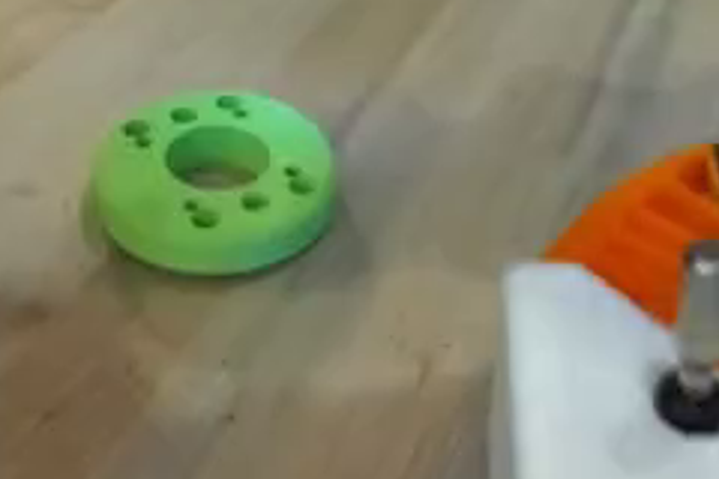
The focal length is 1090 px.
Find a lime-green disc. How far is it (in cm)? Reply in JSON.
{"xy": [211, 187], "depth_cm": 41.4}
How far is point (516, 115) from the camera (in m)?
0.485
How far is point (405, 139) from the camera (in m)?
0.460
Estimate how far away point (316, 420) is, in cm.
34.0
